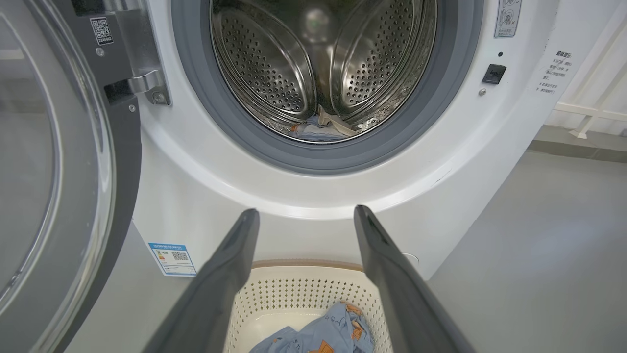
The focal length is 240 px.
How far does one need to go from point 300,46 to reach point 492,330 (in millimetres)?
744

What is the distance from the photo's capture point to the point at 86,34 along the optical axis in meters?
0.18

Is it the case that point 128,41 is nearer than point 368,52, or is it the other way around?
point 128,41

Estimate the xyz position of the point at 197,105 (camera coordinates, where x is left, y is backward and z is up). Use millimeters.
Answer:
(140, -296, 81)

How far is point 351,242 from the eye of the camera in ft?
1.43

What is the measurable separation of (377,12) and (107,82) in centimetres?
52.1

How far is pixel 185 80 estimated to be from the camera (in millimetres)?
277

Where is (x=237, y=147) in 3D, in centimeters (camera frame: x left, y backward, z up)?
(10.2, -33.6, 3.3)

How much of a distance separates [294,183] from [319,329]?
0.884 feet

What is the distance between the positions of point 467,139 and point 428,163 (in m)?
0.06

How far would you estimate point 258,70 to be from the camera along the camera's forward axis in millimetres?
615

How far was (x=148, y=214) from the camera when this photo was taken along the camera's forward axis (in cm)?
37.2

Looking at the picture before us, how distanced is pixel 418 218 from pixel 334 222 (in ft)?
0.46

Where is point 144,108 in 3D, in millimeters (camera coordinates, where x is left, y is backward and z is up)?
(201, -286, 77)

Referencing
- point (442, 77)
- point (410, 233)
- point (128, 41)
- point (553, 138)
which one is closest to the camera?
point (128, 41)

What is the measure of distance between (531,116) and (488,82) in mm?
76

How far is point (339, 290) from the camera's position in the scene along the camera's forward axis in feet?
1.47

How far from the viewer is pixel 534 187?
916 mm

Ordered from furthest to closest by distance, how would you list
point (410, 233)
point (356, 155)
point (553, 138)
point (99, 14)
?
point (553, 138)
point (410, 233)
point (356, 155)
point (99, 14)

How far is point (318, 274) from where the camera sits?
428 millimetres

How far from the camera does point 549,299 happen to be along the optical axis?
54.2 cm

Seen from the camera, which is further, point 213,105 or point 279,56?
point 279,56

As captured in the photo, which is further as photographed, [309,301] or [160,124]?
[309,301]
